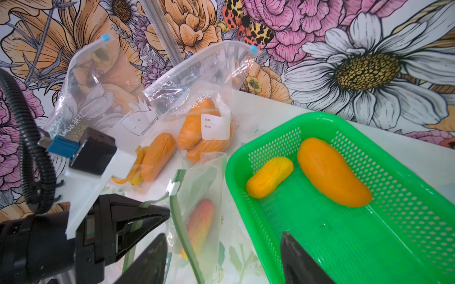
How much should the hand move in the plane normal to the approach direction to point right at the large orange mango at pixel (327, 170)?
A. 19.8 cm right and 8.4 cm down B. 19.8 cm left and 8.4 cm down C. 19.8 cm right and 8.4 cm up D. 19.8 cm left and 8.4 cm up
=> A
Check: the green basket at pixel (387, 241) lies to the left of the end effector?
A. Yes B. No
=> B
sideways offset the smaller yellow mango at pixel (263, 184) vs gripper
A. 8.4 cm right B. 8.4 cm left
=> A
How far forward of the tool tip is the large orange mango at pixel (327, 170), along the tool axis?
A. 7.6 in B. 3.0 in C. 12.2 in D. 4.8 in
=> A
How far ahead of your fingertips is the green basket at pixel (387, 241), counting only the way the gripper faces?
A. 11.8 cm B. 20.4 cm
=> A
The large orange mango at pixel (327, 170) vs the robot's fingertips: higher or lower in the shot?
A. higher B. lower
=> A
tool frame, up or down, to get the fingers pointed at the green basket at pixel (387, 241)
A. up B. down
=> B
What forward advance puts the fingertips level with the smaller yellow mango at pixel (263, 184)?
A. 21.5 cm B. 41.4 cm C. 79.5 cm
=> A
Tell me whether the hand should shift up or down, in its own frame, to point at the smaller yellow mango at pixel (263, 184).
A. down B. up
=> A
